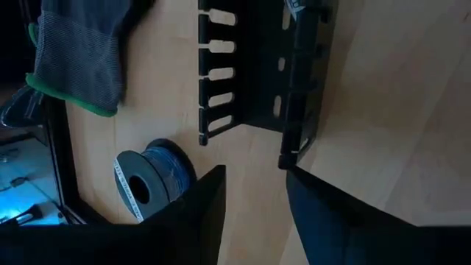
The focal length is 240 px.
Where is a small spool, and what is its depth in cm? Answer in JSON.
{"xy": [151, 187], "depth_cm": 18.6}
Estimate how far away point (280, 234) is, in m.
0.175
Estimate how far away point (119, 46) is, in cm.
19.9
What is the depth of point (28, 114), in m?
0.293
